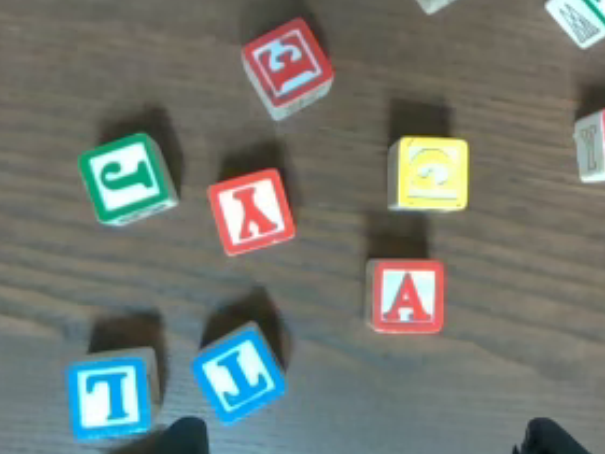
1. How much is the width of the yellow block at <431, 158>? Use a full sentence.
The yellow block at <431, 158> is roughly 1.2 inches across.
